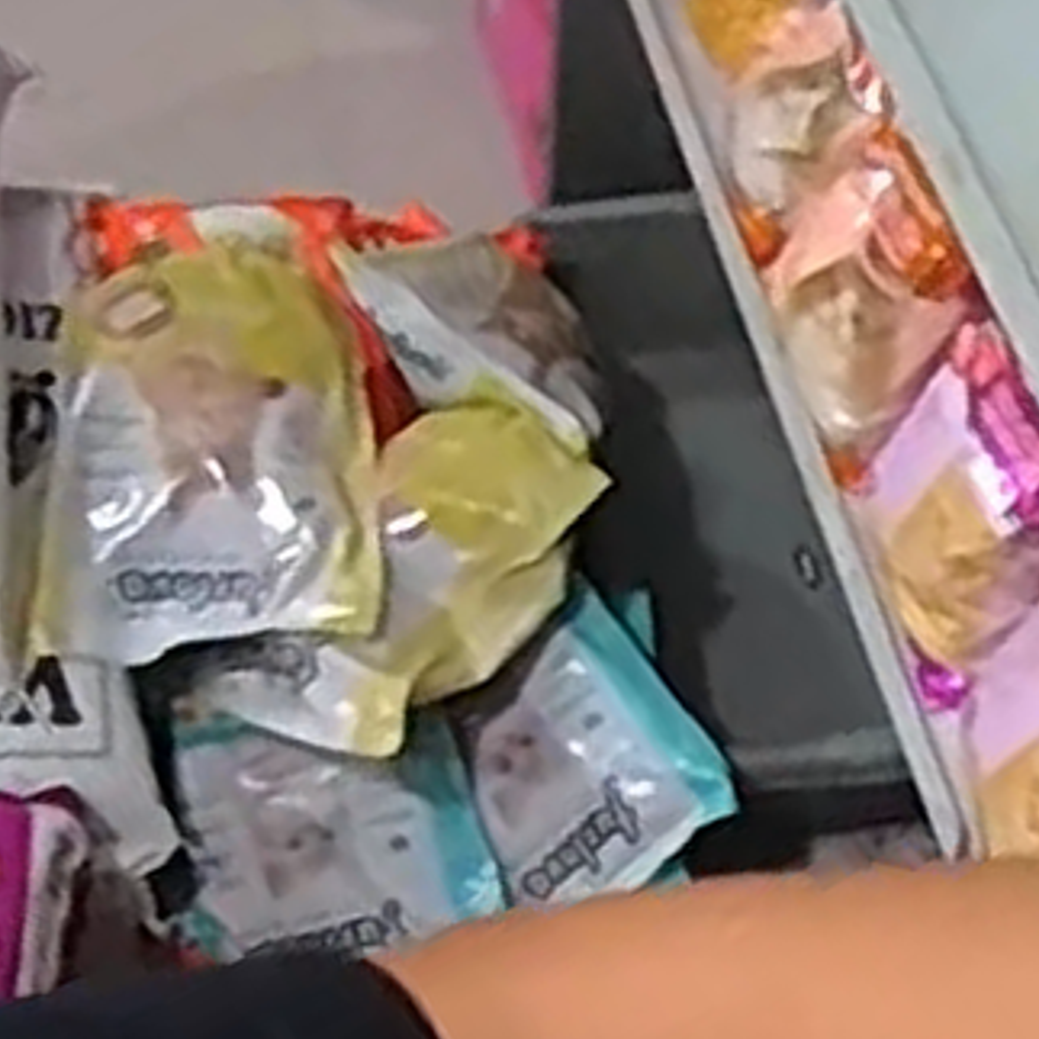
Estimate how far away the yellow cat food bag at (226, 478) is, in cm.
134.9
